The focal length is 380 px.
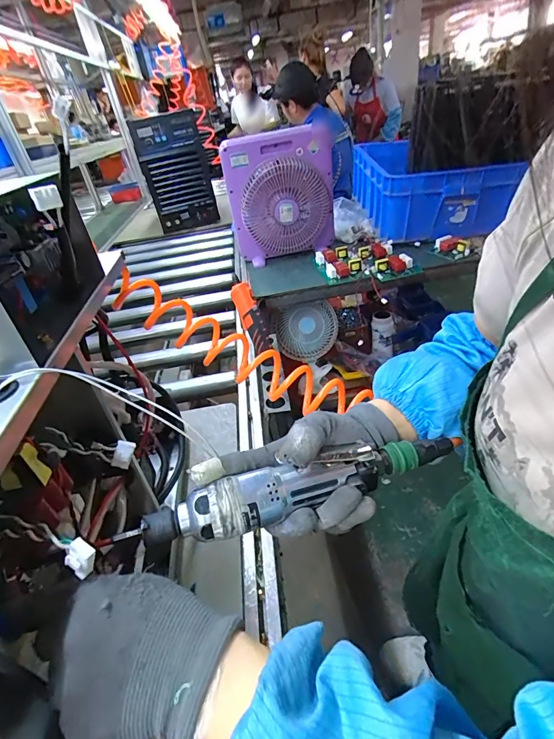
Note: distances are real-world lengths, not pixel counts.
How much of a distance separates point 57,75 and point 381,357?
6.750ft

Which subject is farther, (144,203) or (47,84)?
(144,203)

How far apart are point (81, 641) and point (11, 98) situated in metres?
1.67

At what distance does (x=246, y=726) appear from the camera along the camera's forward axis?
16.6 cm

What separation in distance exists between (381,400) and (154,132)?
4.989 feet

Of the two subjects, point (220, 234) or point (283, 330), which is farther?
point (220, 234)

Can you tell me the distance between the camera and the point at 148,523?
26.4cm

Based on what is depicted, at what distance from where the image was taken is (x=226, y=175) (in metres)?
1.05

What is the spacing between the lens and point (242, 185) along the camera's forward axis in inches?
42.64

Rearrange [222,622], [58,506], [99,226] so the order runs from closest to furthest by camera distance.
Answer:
[222,622], [58,506], [99,226]

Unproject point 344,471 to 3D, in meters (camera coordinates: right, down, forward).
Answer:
(0.052, 0.080, 0.295)

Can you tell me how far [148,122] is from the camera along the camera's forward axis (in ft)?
4.60

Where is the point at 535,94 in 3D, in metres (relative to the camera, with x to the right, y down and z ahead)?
(0.637, -0.678, 0.928)

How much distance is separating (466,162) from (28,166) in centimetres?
127.1

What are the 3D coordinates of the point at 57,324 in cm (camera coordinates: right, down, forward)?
(-20.1, -4.1, 34.5)

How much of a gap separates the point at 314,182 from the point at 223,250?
0.52 meters

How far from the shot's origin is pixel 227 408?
707mm

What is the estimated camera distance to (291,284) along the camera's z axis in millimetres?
1036

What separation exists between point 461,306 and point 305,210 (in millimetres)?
1007

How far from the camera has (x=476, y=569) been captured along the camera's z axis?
1.211 feet

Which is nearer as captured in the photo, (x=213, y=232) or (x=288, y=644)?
(x=288, y=644)

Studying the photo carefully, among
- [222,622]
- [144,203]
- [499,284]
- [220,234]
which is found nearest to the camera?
[222,622]

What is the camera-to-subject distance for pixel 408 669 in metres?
0.89
